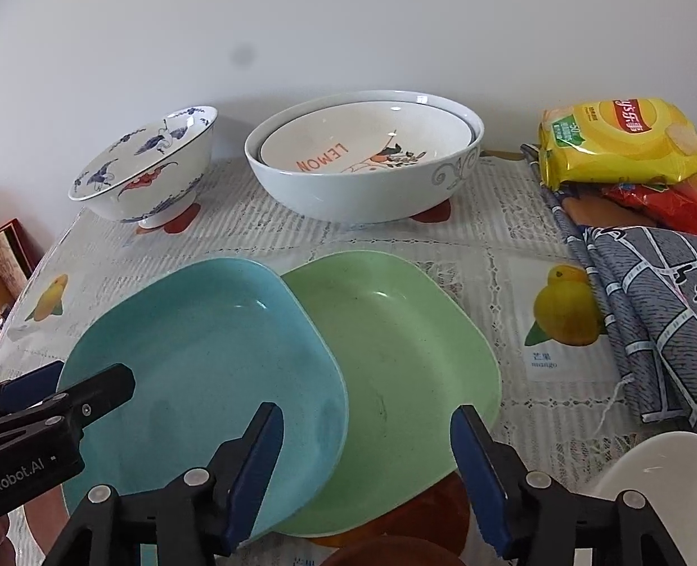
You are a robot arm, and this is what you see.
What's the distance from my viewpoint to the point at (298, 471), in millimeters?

roughly 115 millimeters

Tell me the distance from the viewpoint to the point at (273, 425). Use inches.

roughly 3.7 inches

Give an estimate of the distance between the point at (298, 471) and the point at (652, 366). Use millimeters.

roughly 193 millimeters

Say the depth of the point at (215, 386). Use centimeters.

roughly 15.5 centimeters

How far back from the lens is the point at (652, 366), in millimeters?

roughly 135 millimeters

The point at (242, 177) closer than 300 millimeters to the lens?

nope

